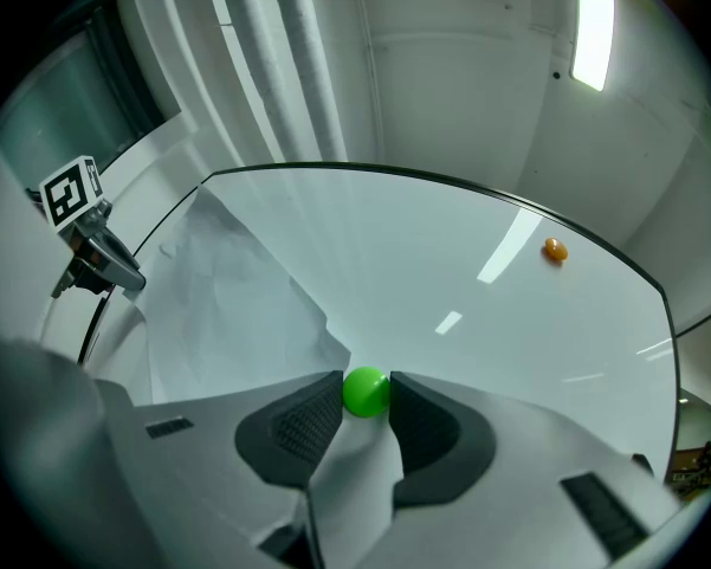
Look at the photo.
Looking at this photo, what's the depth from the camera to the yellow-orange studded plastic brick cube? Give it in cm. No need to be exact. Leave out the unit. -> Can't see any yellow-orange studded plastic brick cube
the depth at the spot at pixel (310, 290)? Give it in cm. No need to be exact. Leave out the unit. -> 15
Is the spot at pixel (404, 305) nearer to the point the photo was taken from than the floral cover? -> Not visible
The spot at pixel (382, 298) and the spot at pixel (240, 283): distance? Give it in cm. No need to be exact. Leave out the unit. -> 15
